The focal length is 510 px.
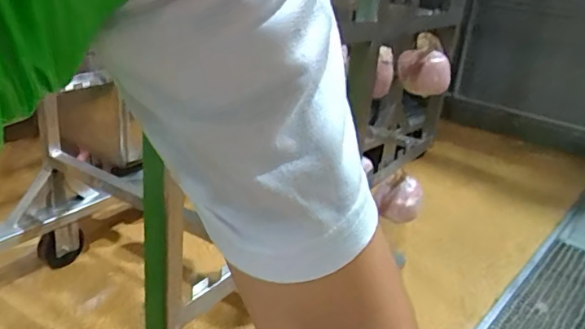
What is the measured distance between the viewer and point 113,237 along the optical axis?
1919mm

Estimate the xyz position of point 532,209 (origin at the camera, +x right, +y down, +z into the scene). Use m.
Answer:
(1.112, 0.209, 2.365)

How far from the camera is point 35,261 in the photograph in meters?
1.70

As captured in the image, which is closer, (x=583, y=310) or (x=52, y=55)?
(x=52, y=55)

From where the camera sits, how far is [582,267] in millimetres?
2222

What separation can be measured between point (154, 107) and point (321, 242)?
0.09m

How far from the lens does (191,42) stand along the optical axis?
18.7 cm

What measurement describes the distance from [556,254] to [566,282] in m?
0.12

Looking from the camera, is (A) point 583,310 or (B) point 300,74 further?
(A) point 583,310

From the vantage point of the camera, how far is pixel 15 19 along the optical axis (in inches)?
6.43

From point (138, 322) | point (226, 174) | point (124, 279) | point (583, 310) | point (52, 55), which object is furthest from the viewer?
point (583, 310)

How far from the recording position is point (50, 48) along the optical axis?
17.8cm

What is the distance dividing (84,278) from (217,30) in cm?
171.7

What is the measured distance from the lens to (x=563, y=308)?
1.87m

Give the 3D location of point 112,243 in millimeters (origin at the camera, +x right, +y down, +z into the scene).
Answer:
(-660, 292, 1863)

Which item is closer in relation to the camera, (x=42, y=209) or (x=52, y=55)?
(x=52, y=55)

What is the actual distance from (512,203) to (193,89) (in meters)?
2.44

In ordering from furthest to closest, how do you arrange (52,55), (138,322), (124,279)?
(124,279) > (138,322) > (52,55)

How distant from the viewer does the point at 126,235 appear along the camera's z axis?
189.6 centimetres

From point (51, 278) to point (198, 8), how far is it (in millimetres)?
1742

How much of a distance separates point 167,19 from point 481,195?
2524 millimetres

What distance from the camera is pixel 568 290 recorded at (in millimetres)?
2088

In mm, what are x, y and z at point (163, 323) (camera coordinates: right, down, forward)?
(-153, 189, 602)
